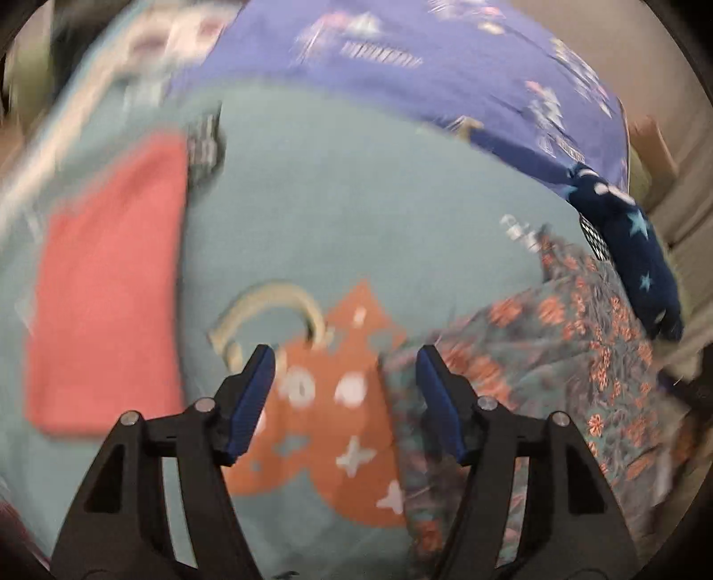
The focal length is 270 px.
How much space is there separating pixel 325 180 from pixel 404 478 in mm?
209

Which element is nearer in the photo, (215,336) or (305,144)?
(215,336)

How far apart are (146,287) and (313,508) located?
0.169 metres

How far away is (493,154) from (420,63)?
0.269 m

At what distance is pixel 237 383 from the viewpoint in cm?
8.6

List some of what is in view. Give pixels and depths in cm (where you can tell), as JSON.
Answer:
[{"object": "teal bedspread", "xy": [357, 223], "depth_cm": 18.9}, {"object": "purple printed sheet", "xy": [424, 67], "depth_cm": 43.3}, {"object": "folded coral-red cloth", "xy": [107, 290]}]

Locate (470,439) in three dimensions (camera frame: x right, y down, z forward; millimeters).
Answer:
(36, 45, 62)

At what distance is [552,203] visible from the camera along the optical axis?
0.256 meters

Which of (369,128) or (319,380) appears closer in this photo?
(319,380)

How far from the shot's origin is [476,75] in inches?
18.01

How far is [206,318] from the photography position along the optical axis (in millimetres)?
164

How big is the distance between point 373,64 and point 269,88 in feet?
0.876

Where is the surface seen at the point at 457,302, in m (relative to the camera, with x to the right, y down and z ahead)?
(0.069, 0.013, 0.157)

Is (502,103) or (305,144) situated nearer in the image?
(305,144)

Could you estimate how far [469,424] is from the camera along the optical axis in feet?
0.221

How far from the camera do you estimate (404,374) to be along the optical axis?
127 millimetres

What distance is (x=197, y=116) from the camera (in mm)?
256

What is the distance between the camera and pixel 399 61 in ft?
1.402
